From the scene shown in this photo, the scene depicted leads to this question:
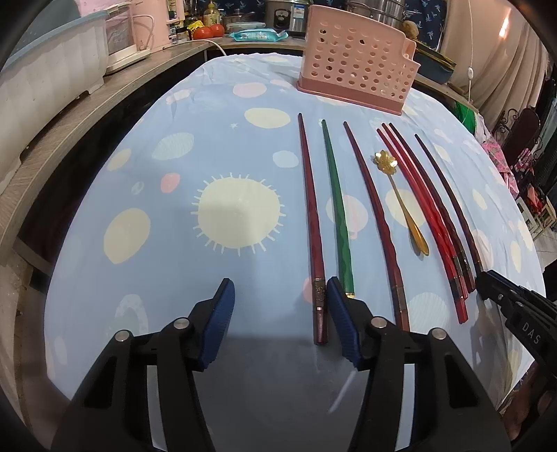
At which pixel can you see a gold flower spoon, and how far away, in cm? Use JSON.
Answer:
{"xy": [400, 194], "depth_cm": 17.7}

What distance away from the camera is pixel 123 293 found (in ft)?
0.36

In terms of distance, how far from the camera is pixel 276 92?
26.7 centimetres

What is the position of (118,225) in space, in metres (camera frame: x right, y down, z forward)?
(-0.130, 0.000, 0.137)

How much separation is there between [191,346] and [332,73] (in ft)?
1.12

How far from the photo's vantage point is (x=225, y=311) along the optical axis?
99mm

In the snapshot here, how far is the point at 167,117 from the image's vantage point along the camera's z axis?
0.22 m

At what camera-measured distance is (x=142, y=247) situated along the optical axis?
13.0 centimetres

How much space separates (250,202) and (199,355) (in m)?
0.12

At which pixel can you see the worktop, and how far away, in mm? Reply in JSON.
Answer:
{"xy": [146, 194], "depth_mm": 155}

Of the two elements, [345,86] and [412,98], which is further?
[412,98]

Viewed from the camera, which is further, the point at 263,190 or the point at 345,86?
the point at 345,86

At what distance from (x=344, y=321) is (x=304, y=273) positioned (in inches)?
2.01

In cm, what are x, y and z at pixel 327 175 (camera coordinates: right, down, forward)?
(4.2, -4.4, 18.0)

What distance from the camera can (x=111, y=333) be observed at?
9.4 centimetres

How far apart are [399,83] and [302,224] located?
298mm

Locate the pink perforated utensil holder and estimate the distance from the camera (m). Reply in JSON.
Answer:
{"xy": [355, 66], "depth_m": 0.232}

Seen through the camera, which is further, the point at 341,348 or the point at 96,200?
the point at 96,200

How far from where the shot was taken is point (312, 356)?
0.10 meters

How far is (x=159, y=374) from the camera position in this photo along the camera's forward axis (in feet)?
0.15
